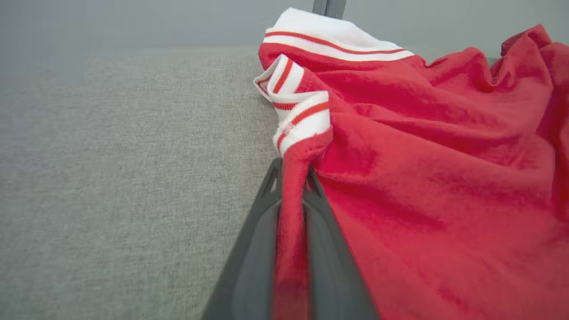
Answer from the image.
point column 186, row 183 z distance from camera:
12.6 centimetres
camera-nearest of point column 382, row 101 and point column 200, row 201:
Point column 200, row 201
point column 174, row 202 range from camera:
11.9 centimetres
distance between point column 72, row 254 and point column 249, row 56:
20.8 centimetres
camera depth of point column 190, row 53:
22.7 centimetres
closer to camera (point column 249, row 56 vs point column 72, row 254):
Point column 72, row 254
